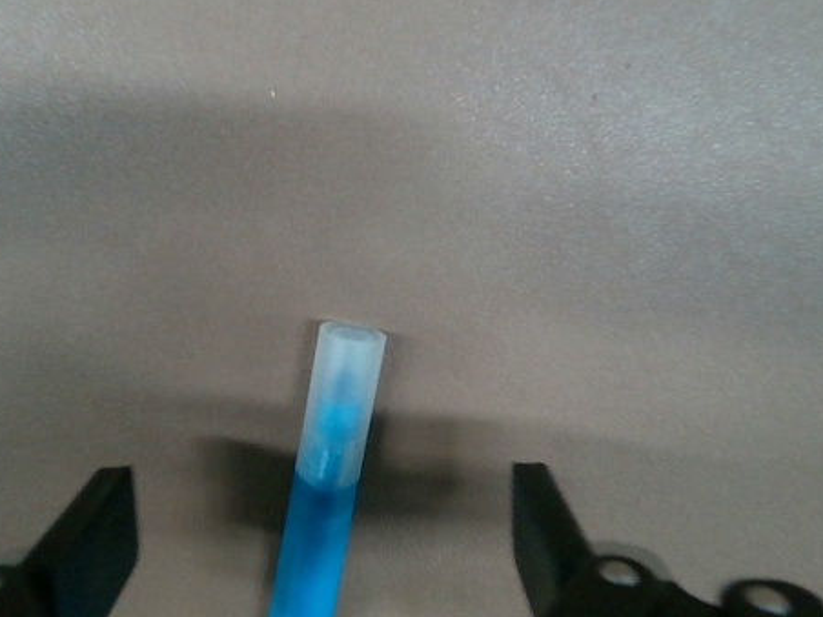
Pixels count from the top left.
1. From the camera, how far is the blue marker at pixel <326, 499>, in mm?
159
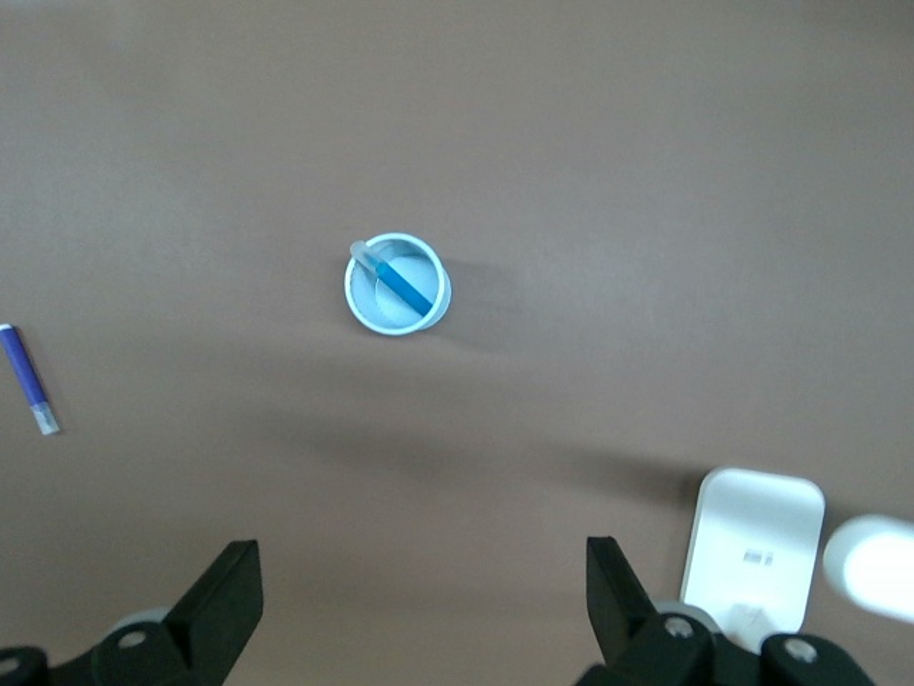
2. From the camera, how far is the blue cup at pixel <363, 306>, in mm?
524
